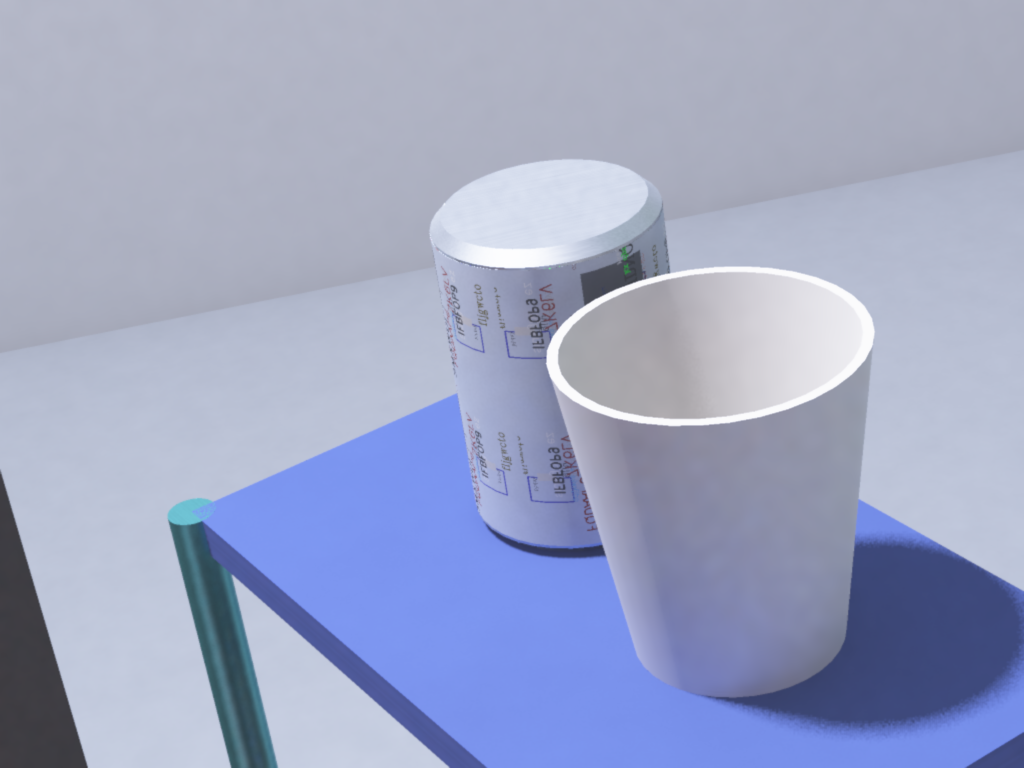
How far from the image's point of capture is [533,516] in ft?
2.298

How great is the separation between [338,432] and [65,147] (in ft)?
2.724

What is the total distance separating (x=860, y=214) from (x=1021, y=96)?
444 millimetres

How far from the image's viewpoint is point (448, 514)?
29.07 inches

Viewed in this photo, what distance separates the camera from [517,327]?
665 millimetres

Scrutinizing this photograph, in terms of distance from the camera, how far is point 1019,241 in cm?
419.0

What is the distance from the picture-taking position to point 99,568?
11.853 feet

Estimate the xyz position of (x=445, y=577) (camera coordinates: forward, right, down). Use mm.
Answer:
(705, -22, 63)

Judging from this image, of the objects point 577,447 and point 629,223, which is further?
point 629,223

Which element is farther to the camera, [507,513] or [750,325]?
[507,513]

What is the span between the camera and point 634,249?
2.175 ft

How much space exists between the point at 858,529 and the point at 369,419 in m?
3.253

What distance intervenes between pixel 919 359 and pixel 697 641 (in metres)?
3.297

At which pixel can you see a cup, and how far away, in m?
(723, 493), 0.584 m

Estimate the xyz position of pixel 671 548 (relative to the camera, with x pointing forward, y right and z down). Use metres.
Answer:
(0.600, 0.044, 0.045)

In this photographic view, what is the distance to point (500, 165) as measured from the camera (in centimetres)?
436.9

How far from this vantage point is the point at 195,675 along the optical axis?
330.8 centimetres

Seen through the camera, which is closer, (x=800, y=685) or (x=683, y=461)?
(x=683, y=461)
